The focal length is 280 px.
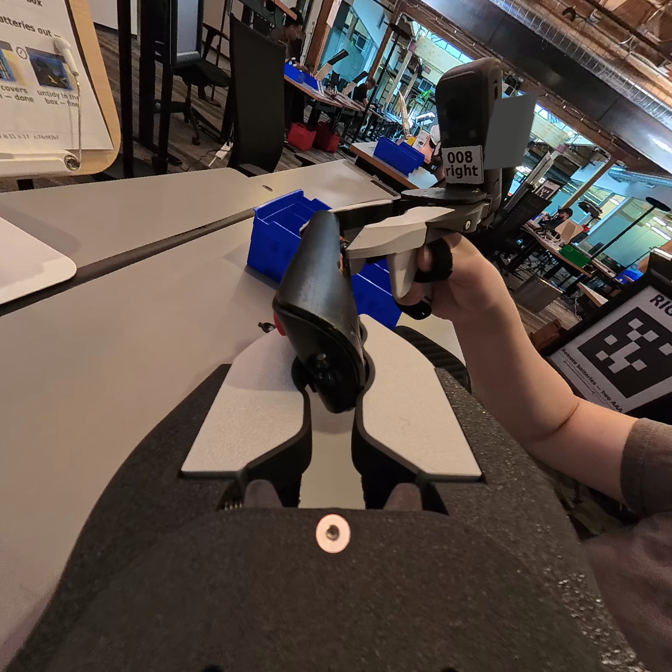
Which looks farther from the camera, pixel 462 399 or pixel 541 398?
pixel 541 398

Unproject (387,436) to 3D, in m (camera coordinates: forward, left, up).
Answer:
(0.071, -0.013, -0.025)

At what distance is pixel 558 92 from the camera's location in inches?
170.38

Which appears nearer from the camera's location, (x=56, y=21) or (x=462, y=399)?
(x=462, y=399)

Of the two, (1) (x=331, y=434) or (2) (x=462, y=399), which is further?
(1) (x=331, y=434)

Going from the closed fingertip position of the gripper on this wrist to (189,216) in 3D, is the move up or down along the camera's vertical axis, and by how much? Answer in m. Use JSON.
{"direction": "up", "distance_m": 0.214}

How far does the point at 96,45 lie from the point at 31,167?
13.9 cm

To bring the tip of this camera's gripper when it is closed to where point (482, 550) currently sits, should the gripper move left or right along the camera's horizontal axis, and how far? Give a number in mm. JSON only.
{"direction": "right", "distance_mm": 26}

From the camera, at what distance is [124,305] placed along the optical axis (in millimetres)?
336

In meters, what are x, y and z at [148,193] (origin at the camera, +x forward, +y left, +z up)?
(0.513, 0.340, 0.259)

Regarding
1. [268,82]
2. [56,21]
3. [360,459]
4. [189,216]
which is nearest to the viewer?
[360,459]

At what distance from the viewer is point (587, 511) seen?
1.614 meters

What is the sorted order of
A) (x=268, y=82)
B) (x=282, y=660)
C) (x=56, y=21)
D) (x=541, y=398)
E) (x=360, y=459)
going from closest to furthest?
(x=282, y=660), (x=360, y=459), (x=56, y=21), (x=541, y=398), (x=268, y=82)

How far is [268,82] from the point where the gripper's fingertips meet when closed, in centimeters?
154.6

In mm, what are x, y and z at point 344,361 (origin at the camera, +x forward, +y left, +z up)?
(80, -2, -7)

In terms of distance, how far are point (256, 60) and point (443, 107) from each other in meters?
1.312

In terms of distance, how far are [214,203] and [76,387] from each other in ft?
1.548

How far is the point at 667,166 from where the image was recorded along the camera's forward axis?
436.1 cm

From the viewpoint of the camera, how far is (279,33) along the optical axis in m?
2.401

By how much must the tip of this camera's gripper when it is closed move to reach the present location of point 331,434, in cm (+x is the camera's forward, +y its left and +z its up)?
(20.2, 0.4, -12.9)

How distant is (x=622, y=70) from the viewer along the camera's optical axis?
3757mm

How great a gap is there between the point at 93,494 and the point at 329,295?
26.1 cm

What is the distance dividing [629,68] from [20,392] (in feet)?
21.399

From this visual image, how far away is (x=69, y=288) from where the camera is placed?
32.1cm

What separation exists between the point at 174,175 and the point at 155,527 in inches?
28.78

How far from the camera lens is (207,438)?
6.9cm

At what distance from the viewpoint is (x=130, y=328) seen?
32.0 cm
